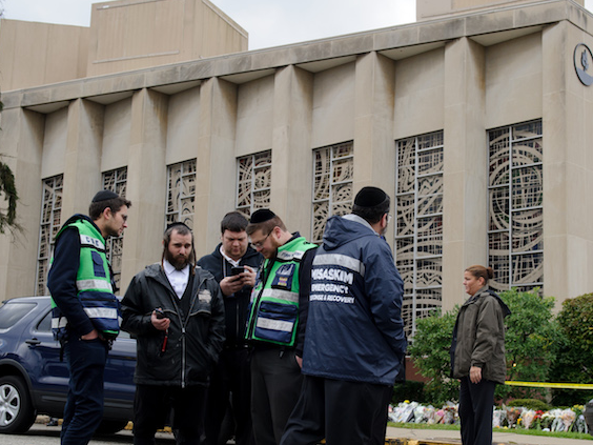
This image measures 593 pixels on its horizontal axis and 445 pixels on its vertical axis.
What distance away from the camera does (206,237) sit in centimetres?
2640

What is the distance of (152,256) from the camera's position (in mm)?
28536

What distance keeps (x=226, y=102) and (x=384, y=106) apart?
19.1ft

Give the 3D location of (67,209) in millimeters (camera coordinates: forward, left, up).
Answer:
(29929, 7682, 417)

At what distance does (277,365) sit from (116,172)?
25519 mm

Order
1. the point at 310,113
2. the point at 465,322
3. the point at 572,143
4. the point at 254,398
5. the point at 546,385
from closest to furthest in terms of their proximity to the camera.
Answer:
the point at 254,398, the point at 465,322, the point at 546,385, the point at 572,143, the point at 310,113

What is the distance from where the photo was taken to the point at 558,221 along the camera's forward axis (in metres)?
20.3

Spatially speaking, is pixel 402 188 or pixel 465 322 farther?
pixel 402 188

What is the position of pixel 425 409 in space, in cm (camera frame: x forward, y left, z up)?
(1523, -226, -328)

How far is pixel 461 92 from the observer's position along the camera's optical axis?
2214 centimetres

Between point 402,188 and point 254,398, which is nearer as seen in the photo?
point 254,398

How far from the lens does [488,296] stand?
869cm

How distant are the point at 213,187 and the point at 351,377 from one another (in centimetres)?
2211

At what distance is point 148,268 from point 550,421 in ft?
31.0

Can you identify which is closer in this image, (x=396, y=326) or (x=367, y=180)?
(x=396, y=326)

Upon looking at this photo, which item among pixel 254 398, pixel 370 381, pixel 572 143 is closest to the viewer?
pixel 370 381

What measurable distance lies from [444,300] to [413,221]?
2477mm

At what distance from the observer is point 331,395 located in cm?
487

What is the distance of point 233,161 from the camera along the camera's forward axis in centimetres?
2750

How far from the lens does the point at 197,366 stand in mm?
6024

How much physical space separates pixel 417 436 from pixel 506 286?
396 inches

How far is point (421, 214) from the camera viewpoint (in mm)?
22998

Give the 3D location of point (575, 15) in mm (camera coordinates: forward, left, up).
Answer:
(21162, -6750, 5009)
